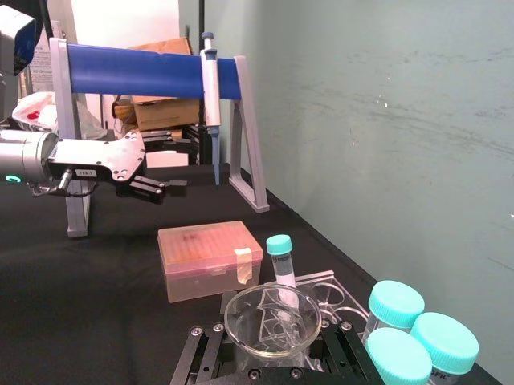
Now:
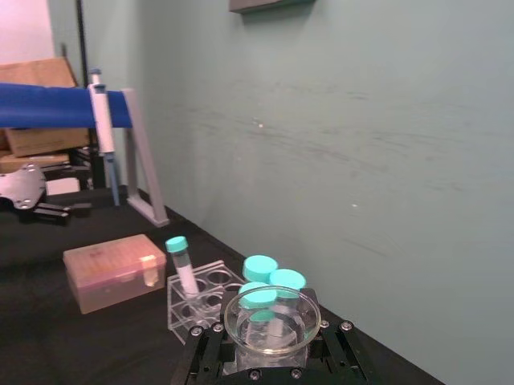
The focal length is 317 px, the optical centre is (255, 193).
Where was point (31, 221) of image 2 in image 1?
[126, 195]
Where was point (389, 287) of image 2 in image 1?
out of view
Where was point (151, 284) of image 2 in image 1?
[243, 281]
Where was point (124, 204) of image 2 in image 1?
[224, 184]
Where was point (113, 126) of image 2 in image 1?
[221, 97]
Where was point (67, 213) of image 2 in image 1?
[161, 190]
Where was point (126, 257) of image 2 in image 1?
[220, 246]
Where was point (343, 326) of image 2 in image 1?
on the gripper
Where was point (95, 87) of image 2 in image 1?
[206, 53]
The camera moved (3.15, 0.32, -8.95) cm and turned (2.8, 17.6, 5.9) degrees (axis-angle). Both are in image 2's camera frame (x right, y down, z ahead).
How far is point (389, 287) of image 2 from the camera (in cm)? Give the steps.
Same point in image 1: out of view, so can't triangulate
Depth ≈ 68.9 cm
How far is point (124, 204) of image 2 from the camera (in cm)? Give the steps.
Same point in image 1: (224, 184)
Lens distortion: small
Without the rotation = (224, 184) rotated by (-2.8, -17.6, -5.9) degrees = (119, 208)
Parallax in x = 119 - 124 = -5 px, too small to triangulate
Depth ≈ 76.5 cm
